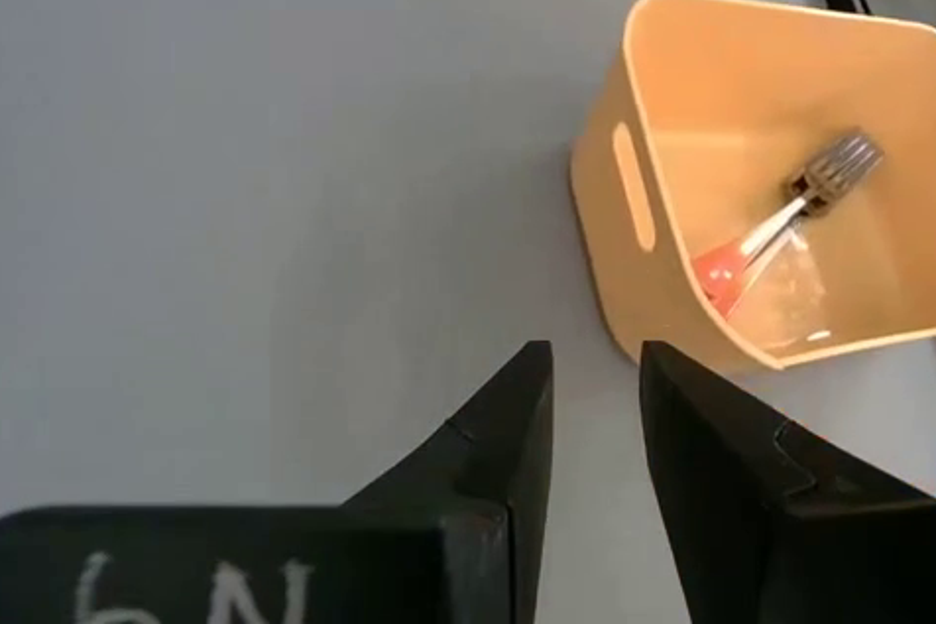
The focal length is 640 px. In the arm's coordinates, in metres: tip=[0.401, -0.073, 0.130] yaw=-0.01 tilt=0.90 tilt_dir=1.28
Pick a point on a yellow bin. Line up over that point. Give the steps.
Yellow bin: at (742, 79)
Spot straight below the gripper: (452, 491)
Offset right in the image ~ 0.111 m
Offset up in the image ~ 0.178 m
Image right, in the arm's axes = (cos(yaw), sin(yaw)) = (cos(-0.01), sin(-0.01)) = (1.000, -0.010)
Image up, in the arm's axes = (-sin(yaw), cos(yaw)) = (0.010, 1.000)
Move = offset right * image right + offset up * image up = 0.111 * (1.000, -0.010) + 0.178 * (0.010, 1.000) = (0.113, 0.177) m
Goal = tip + move = (0.401, -0.073) + (0.113, 0.177) = (0.514, 0.104) m
Distance to move = sqrt(0.113**2 + 0.177**2) = 0.210 m
Already lined up (within 0.02 m)? 0.210 >= 0.02, so no
